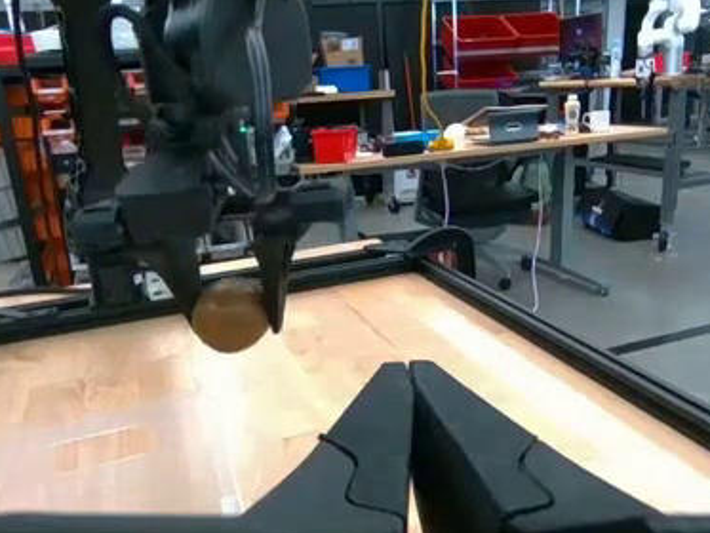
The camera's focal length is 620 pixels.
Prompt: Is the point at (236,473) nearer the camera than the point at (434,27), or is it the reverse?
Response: point at (236,473)

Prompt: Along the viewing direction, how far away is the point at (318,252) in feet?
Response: 2.8

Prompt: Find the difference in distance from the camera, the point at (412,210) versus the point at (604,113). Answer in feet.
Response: 2.4

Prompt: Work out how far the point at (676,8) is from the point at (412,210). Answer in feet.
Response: 5.7

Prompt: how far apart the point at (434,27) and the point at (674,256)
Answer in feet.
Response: 7.3

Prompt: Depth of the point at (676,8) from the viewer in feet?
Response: 10.6

